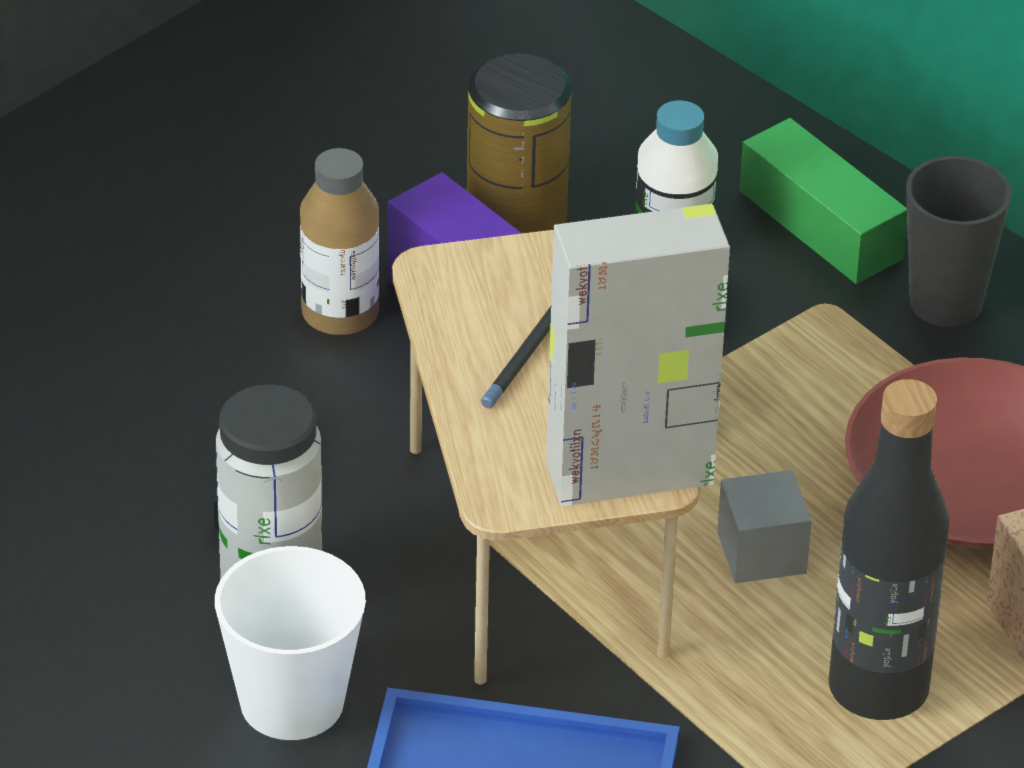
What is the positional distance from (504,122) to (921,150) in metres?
0.525

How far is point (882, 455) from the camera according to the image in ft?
8.360

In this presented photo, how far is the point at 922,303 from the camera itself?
2913 mm

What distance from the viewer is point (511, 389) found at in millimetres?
2652

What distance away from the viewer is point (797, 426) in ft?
9.339

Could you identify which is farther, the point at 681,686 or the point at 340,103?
the point at 340,103

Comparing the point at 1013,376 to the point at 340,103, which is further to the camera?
the point at 340,103

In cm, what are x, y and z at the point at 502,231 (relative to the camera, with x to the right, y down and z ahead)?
(-0.6, -9.7, 287.7)

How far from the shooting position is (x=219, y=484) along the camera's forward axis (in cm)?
265.2

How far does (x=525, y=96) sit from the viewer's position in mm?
2890

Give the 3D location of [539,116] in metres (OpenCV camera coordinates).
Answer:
(0.017, -0.170, 2.881)

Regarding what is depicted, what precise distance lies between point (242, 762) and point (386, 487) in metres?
0.243

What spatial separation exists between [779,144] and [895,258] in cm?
10.8

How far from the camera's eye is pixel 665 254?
2.466m

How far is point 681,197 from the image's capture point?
291.2 centimetres

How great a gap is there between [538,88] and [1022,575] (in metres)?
0.472

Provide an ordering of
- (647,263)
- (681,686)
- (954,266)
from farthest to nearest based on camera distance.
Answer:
(954,266) > (681,686) > (647,263)
